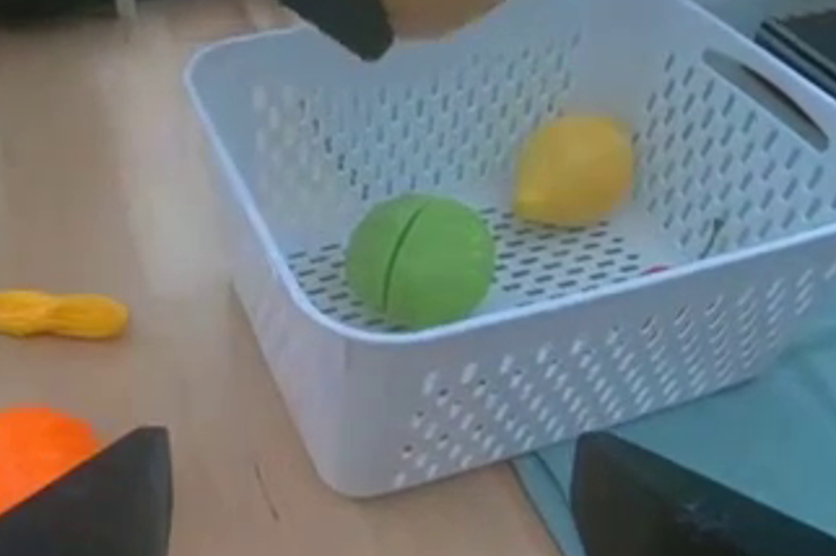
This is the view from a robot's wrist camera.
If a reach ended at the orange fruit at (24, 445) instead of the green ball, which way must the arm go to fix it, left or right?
right
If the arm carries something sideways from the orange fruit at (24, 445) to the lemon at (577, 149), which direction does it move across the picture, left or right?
right
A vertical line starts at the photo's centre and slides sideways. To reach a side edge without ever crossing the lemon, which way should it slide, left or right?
left
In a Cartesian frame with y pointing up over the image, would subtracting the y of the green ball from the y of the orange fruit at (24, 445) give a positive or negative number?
negative
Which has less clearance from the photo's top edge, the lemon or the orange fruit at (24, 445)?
the lemon
